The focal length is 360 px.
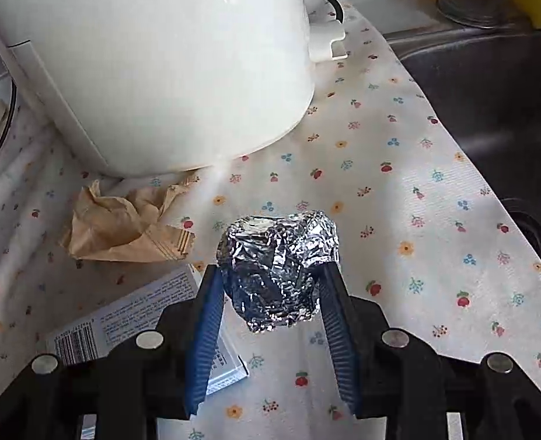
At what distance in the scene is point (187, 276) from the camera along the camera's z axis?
18.1 centimetres

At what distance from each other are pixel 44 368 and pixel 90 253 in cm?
15.5

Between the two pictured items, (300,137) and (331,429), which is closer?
(331,429)

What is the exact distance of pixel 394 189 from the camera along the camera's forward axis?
19.0 cm

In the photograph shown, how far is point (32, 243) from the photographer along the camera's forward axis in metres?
0.244

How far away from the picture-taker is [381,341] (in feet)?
0.251

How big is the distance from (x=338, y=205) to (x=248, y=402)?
117 mm

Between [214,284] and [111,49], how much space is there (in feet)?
0.436

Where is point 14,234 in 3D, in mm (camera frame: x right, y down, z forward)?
(-213, 18, 244)

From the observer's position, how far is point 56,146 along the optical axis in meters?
0.292

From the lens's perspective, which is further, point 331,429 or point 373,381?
point 331,429

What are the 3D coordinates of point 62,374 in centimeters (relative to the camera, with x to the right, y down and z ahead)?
(-4.6, 3.6, 6.5)

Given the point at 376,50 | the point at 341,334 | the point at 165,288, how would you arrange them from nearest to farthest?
the point at 341,334 → the point at 165,288 → the point at 376,50

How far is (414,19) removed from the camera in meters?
0.314

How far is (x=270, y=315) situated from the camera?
0.453 ft

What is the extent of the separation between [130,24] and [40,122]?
0.880 feet

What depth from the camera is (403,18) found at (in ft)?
1.046

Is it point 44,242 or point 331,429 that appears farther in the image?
point 44,242

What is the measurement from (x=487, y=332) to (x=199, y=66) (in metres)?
0.199

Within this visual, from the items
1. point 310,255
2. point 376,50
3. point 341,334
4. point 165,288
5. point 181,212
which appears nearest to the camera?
point 341,334

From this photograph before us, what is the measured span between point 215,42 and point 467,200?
0.545ft

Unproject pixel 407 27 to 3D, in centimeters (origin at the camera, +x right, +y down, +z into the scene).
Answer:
(14.1, -19.3, 30.8)

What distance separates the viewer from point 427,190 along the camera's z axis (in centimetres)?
19.0
